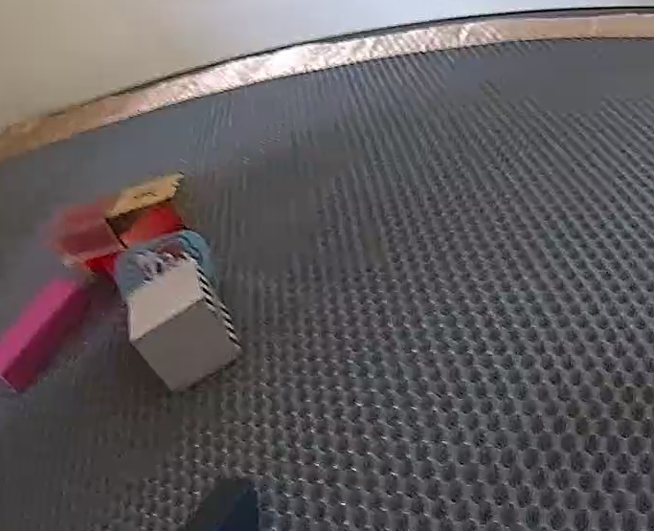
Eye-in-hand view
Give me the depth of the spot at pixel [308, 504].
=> 216 millimetres
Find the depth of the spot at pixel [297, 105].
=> 486 millimetres
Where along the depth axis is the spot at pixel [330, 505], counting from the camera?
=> 212 millimetres
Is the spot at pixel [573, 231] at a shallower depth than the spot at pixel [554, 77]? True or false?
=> True
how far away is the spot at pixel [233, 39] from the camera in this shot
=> 608 millimetres
